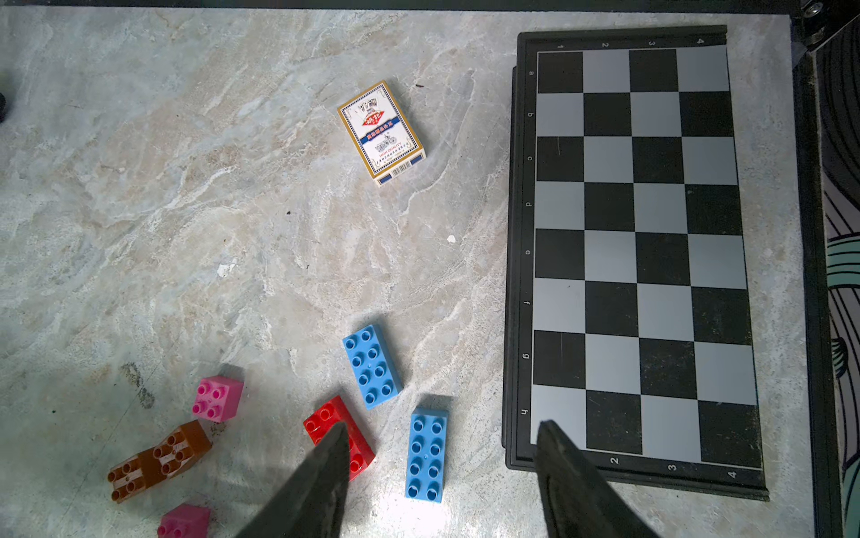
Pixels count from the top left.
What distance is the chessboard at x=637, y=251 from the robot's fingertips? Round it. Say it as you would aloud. twenty-two centimetres
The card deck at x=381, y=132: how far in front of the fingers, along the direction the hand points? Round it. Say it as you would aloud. twenty-six centimetres
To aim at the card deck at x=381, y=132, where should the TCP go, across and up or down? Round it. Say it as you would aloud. six centimetres left, then six centimetres up
